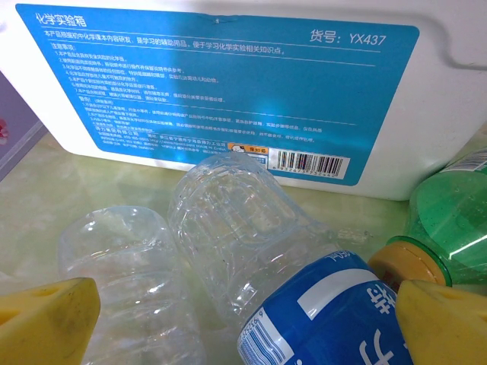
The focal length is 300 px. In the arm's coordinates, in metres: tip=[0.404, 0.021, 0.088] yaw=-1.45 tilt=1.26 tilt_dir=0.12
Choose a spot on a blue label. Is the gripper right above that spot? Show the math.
Blue label: at (304, 304)
Where the gripper would land: (247, 306)
Offset right in the picture ≈ 0.019 m
Offset up in the picture ≈ -0.004 m
Picture right, in the arm's axes = (cos(yaw), sin(yaw)) = (cos(-1.45), sin(-1.45)) = (0.121, -0.993)
Picture up, in the arm's axes = (-sin(yaw), cos(yaw)) = (0.993, 0.121)
Move = offset right × picture right + offset up × picture up = 0.019 × (0.121, -0.993) + (-0.004) × (0.993, 0.121) = (-0.002, -0.019) m
Target = tip + move = (0.404, 0.021) + (-0.002, -0.019) = (0.402, 0.002) m
Distance to move = √((-0.002)² + (-0.019)²) = 0.019 m
Lined up (within 0.02 m)? 0.019 < 0.02, so yes
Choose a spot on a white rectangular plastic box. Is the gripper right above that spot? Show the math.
White rectangular plastic box: at (228, 76)
Where the gripper would land: (247, 306)
Offset right in the picture ≈ -0.009 m
Offset up in the picture ≈ 0.097 m
Picture right, in the arm's axes = (cos(yaw), sin(yaw)) = (cos(-1.45), sin(-1.45)) = (0.121, -0.993)
Picture up, in the arm's axes = (-sin(yaw), cos(yaw)) = (0.993, 0.121)
Move = offset right × picture right + offset up × picture up = -0.009 × (0.121, -0.993) + 0.097 × (0.993, 0.121) = (0.095, 0.021) m
Target = tip + move = (0.404, 0.021) + (0.095, 0.021) = (0.499, 0.042) m
Distance to move = √(0.095² + 0.021²) = 0.097 m
Lined up (within 0.02 m)? 0.097 ≥ 0.02, so no
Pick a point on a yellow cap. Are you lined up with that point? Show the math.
Yellow cap: at (409, 267)
Where the gripper would land: (247, 306)
Offset right in the picture ≈ 0.069 m
Offset up in the picture ≈ 0.018 m
Picture right, in the arm's axes = (cos(yaw), sin(yaw)) = (cos(-1.45), sin(-1.45)) = (0.121, -0.993)
Picture up, in the arm's axes = (-sin(yaw), cos(yaw)) = (0.993, 0.121)
Move = offset right × picture right + offset up × picture up = 0.069 × (0.121, -0.993) + 0.018 × (0.993, 0.121) = (0.026, -0.066) m
Target = tip + move = (0.404, 0.021) + (0.026, -0.066) = (0.430, -0.045) m
Distance to move = √(0.026² + (-0.066)²) = 0.071 m
Lined up (within 0.02 m)? 0.071 ≥ 0.02, so no
